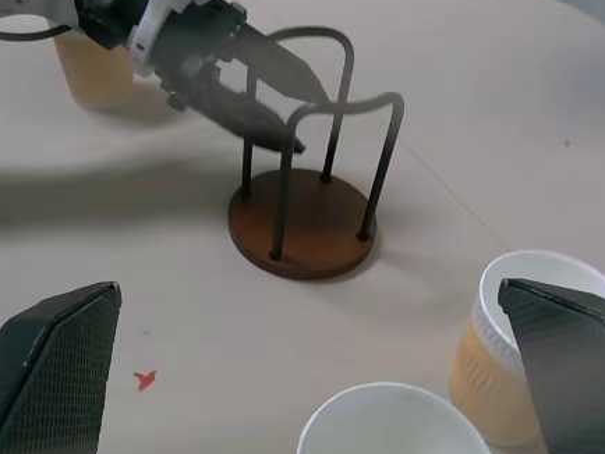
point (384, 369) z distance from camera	31.5 cm.
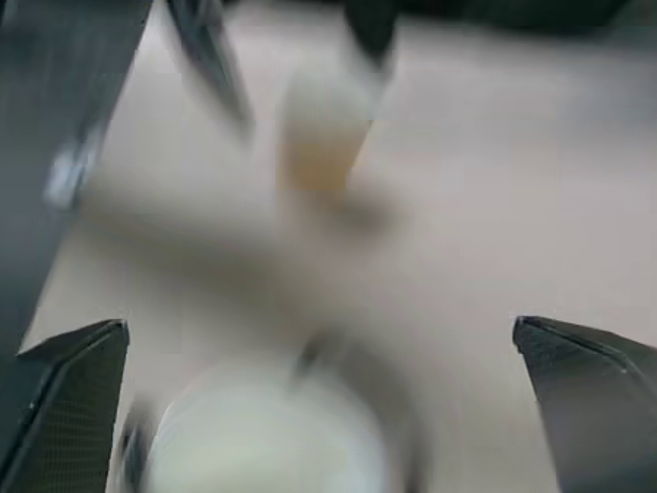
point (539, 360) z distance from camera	9.8 cm.
